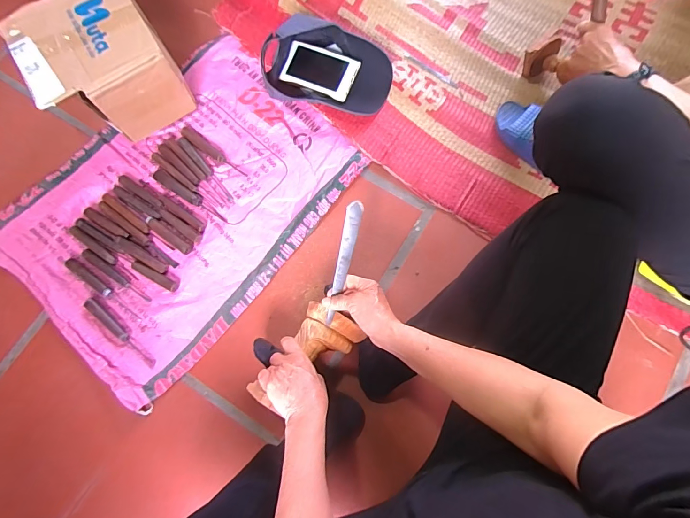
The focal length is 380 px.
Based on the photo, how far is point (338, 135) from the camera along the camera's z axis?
77.7 cm

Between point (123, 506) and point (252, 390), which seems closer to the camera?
point (252, 390)

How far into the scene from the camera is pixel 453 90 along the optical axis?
0.798 metres

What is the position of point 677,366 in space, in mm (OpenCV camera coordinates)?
(579, 187, 654)

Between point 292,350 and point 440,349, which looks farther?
point 292,350

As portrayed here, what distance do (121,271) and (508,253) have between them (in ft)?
2.225

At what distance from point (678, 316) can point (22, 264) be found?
3.940ft

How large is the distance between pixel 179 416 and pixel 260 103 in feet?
2.057

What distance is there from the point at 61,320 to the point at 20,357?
0.330ft

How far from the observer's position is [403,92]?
30.90 inches

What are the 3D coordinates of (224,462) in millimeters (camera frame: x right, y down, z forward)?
(-204, 346, 637)

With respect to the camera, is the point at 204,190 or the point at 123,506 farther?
the point at 204,190

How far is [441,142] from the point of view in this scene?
773 mm

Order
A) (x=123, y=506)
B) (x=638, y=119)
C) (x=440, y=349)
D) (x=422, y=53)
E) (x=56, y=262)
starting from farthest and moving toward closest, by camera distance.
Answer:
(x=422, y=53)
(x=56, y=262)
(x=123, y=506)
(x=440, y=349)
(x=638, y=119)

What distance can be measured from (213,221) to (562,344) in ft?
2.028

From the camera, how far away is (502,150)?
2.477 feet

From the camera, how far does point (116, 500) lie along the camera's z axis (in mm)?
612

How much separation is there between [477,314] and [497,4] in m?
0.756

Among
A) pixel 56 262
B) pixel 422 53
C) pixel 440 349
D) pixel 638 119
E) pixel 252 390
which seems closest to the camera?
pixel 638 119

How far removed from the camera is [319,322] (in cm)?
58.9

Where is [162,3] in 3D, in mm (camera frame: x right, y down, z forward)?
(-418, -582, 857)

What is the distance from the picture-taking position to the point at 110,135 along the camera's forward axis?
78.2 cm

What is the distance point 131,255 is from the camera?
72.1 cm
